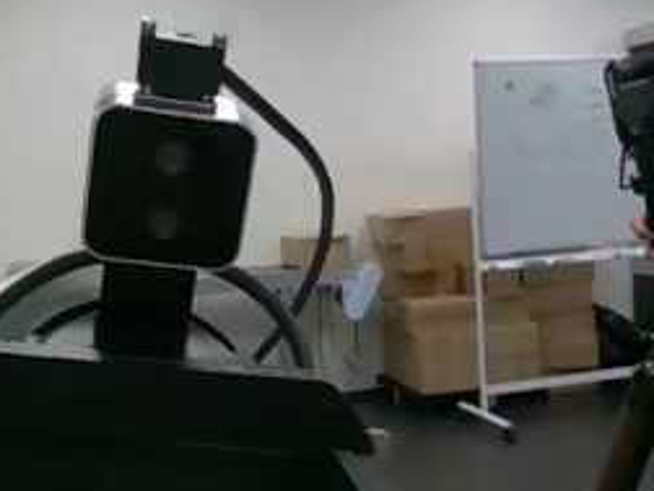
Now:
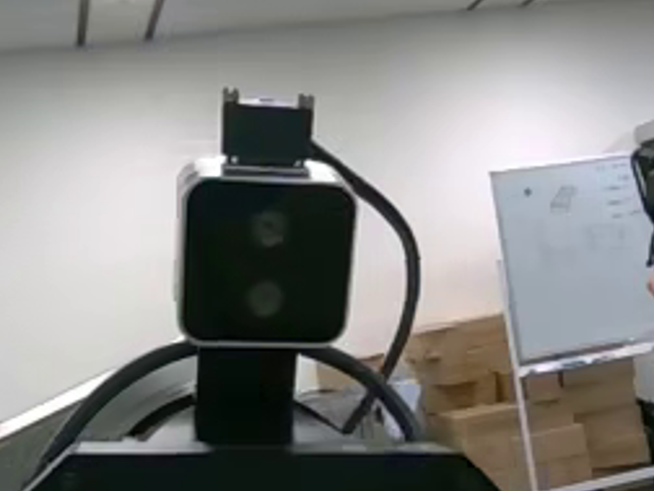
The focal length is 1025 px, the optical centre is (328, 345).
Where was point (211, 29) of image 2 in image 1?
out of view
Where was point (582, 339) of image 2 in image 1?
[546, 240]
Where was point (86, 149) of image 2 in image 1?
out of view
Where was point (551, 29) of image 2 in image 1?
out of view
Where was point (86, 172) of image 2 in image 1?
[63, 20]
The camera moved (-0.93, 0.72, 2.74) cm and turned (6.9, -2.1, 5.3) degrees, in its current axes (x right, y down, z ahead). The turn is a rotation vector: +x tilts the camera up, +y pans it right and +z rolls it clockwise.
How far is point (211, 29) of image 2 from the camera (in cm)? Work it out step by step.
Same point in image 1: out of view, so can't triangulate
Depth by eye ≈ 532.5 cm
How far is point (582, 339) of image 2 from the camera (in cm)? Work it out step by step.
Same point in image 1: (546, 240)
Lens distortion: small
Corrected for the turn = (546, 240) rotated by (-6.9, 2.1, -5.3) degrees = (579, 342)
Shift in x = 579 − 582 = -3 px, too small to triangulate
Depth by eye ≈ 477.6 cm
